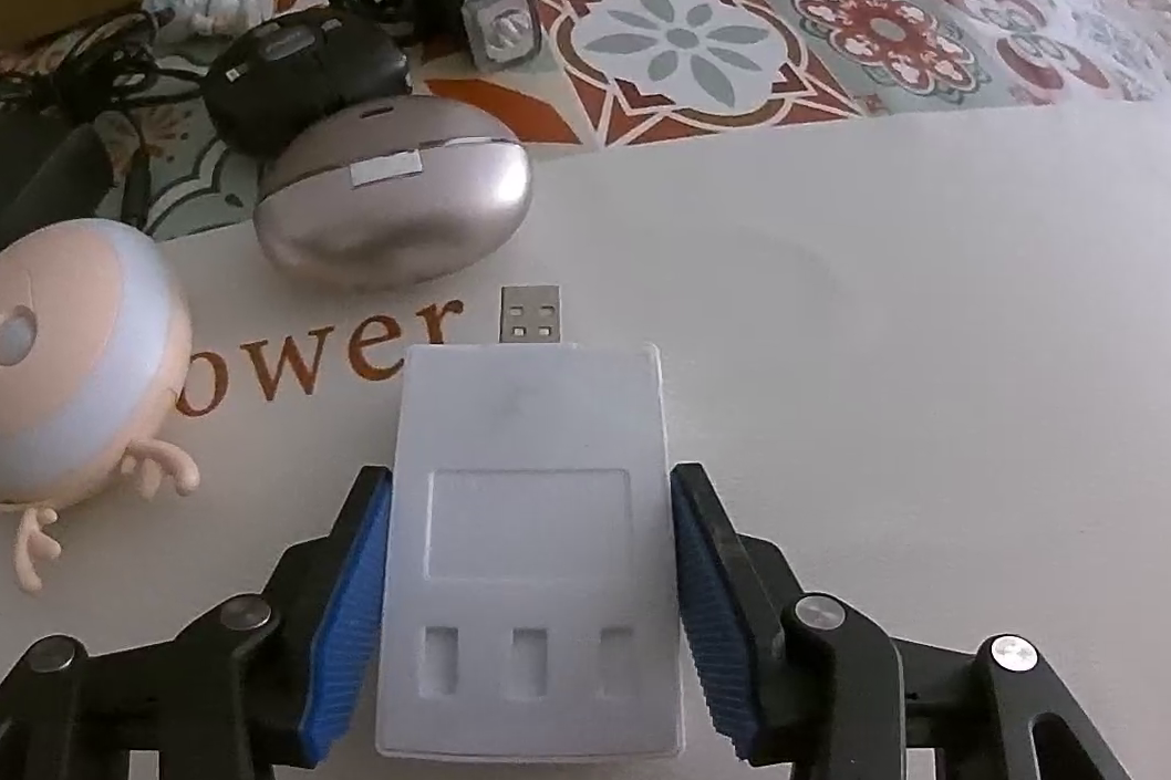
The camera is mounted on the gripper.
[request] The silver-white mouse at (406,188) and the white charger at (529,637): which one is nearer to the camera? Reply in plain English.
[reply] Comparing how far the silver-white mouse at (406,188) and the white charger at (529,637) are from the camera, the nearer is the white charger.
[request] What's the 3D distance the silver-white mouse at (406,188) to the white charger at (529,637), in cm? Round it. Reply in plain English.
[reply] The silver-white mouse at (406,188) and the white charger at (529,637) are 9 centimetres apart.
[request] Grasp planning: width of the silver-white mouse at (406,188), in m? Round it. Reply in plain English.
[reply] To grasp the silver-white mouse at (406,188), the gripper must open about 0.06 metres.
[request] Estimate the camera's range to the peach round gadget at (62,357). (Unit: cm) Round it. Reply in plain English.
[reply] From the lens, the peach round gadget at (62,357) is about 11 centimetres away.
